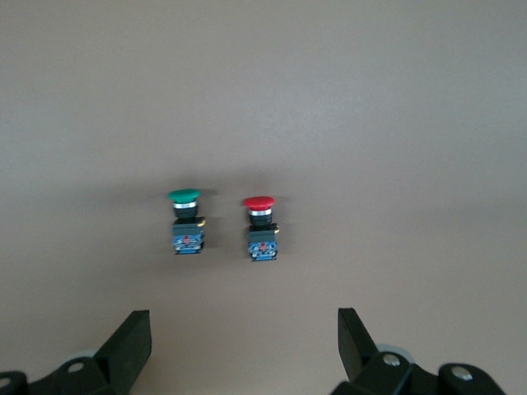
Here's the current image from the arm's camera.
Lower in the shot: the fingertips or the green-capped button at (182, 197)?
the fingertips
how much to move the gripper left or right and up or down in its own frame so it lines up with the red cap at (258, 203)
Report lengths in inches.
right by 0.2, up by 1.1
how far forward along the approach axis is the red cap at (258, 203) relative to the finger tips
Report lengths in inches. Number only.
9.2
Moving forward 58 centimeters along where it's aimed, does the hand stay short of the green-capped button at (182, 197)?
nope
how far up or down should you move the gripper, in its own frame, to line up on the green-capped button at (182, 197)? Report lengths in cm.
up by 3.5
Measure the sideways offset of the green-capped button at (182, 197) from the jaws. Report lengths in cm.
left by 8.8
